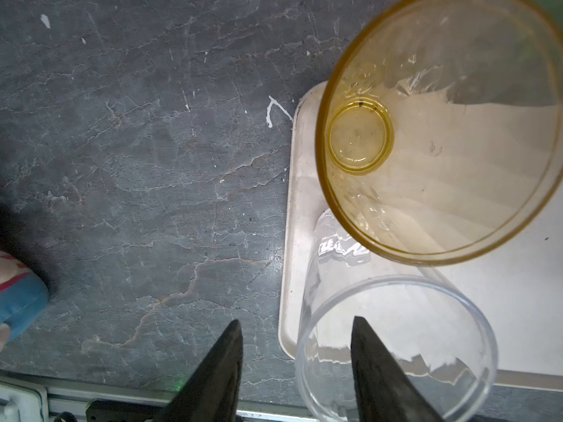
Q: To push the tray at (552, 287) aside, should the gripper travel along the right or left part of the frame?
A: right
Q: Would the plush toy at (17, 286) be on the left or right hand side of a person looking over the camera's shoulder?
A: left
